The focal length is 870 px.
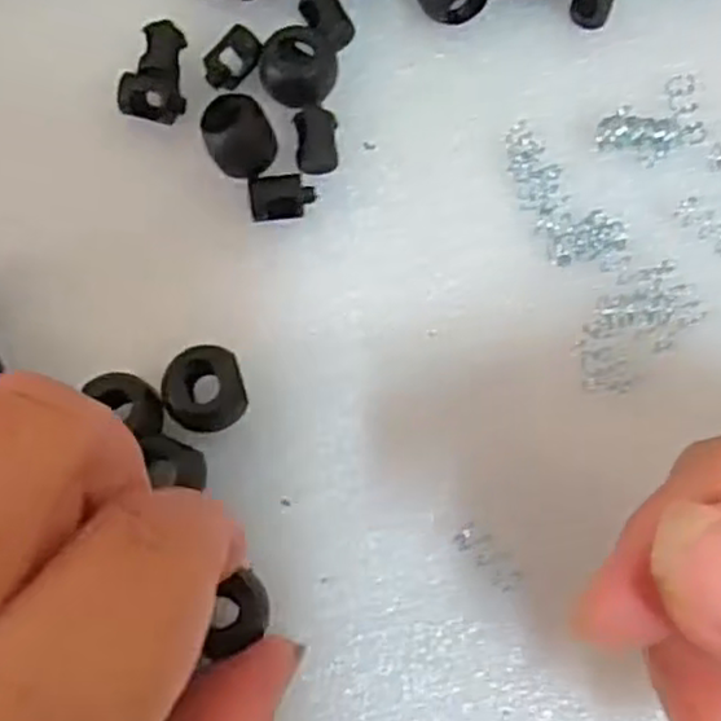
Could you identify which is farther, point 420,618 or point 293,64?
point 293,64

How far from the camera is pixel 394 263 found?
19.8 cm

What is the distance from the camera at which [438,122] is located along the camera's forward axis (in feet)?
0.68

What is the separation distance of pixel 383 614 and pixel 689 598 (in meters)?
0.08

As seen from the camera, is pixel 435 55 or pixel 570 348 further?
pixel 435 55

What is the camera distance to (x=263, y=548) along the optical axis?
181mm

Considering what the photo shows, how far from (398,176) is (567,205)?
1.56 inches

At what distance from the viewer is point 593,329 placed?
0.19m

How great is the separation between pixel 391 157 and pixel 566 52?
2.00 inches

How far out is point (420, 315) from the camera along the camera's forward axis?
0.19 meters

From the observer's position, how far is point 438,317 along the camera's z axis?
0.635 feet

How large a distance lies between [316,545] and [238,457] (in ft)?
0.08

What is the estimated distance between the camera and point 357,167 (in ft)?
0.67

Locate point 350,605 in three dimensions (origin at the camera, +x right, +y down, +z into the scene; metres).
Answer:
(-0.002, 0.050, 0.178)

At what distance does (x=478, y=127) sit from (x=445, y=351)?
2.19 inches

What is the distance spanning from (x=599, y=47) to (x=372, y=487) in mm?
120

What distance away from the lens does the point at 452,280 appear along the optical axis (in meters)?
0.20

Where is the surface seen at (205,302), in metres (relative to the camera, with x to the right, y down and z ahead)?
(-0.035, -0.013, 0.197)

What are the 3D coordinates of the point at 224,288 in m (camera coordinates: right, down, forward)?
(-0.031, -0.016, 0.198)

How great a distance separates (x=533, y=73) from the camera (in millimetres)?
209

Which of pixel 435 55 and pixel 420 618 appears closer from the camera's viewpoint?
pixel 420 618
